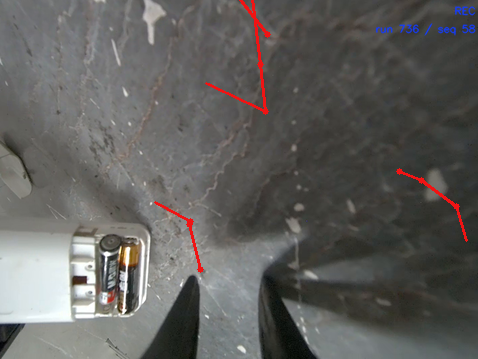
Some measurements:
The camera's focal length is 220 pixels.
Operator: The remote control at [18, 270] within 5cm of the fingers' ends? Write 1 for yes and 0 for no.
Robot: 0
